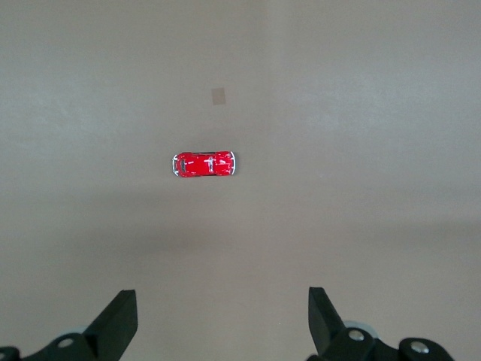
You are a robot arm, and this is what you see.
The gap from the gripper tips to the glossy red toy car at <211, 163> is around 38.5 cm.
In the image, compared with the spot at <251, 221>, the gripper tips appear lower.
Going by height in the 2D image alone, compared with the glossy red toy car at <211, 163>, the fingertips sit lower.
